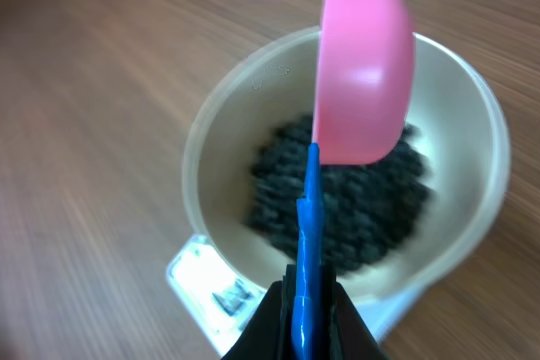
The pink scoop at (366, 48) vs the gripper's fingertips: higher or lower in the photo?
In the photo, the pink scoop at (366, 48) appears higher than the gripper's fingertips.

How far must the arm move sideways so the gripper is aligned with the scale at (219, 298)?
Roughly 2.7 inches to the left.

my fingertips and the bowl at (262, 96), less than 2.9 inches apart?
Nope

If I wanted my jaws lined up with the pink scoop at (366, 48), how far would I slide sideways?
0.7 inches to the right or so.

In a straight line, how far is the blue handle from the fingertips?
It's 1.0 inches.

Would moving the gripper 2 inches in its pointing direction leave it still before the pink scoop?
Nope

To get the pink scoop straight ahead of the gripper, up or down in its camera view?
The answer is up.

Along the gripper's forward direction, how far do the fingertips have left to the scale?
That'd be 4.4 inches.

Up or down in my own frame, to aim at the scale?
Move down in the image.

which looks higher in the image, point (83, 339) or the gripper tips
The gripper tips are higher in the image.

